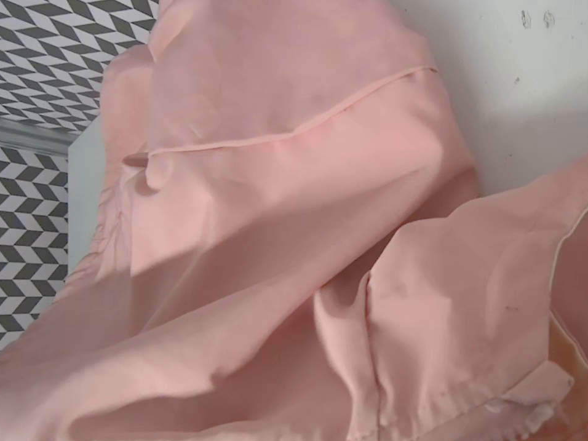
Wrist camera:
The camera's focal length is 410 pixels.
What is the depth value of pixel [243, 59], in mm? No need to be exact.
289 mm
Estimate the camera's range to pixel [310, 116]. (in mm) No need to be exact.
248 mm
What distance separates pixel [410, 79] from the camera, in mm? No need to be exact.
212 mm
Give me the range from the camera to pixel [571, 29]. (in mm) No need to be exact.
186 mm
